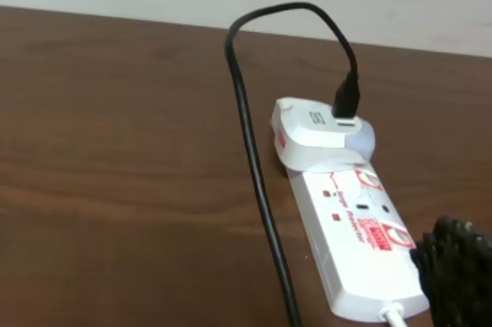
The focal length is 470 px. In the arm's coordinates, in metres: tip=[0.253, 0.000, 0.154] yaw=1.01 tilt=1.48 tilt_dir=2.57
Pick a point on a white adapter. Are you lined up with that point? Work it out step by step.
White adapter: pixel (361, 238)
Spot straight below the gripper: below the image
Gap right in the image ≈ 0.130 m
Gap up in the image ≈ 0.150 m
Image right, in the arm's axes = (cos(yaw), sin(yaw)) = (cos(1.01), sin(1.01)) = (0.532, 0.847)
Image up, in the arm's axes = (-sin(yaw), cos(yaw)) = (-0.847, 0.532)
Move = gap right × image right + gap up × image up = 0.130 × (0.532, 0.847) + 0.150 × (-0.847, 0.532) = (-0.058, 0.190) m
New position = tip + move = (0.253, 0.000) + (-0.058, 0.190) = (0.195, 0.190) m
Length of the move = √((-0.058)² + 0.190²) = 0.199 m
Lined up (within 0.02 m)? 0.199 ≥ 0.02, so no
